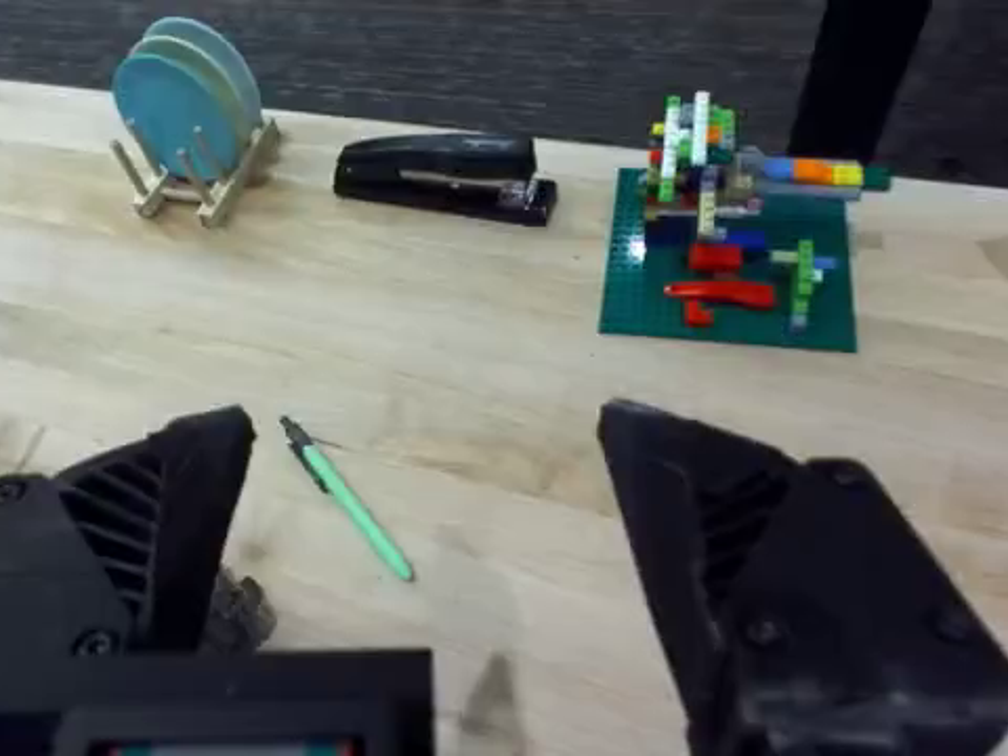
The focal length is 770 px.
In this picture, how far from the camera is the black stapler? -> 58.5 cm.
Estimate the black stapler's real width, not how big it looks in the image. -> About 6.1 cm.
I'd like the distance from the camera to the coloured toy-brick model located at (754, 208). -> The coloured toy-brick model located at (754, 208) sits about 49.5 cm away.
Need the black stapler's length. -> around 17.3 cm
